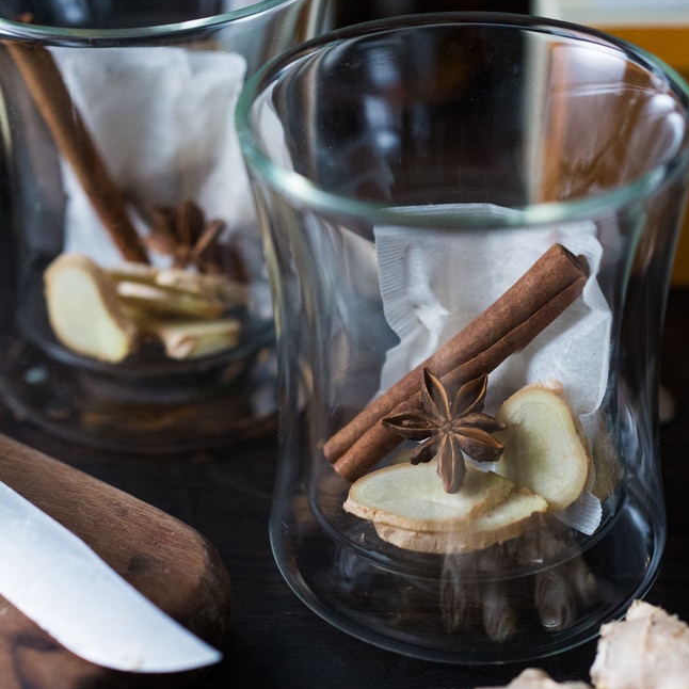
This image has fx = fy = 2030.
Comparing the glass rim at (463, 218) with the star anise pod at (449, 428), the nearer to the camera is the glass rim.
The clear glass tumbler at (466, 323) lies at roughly thirty-nine centimetres from the camera.
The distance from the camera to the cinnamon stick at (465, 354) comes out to thirty-eight centimetres.
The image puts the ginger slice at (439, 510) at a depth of thirty-seven centimetres.
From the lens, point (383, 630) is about thirty-seven centimetres away.
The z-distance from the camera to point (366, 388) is forty centimetres.
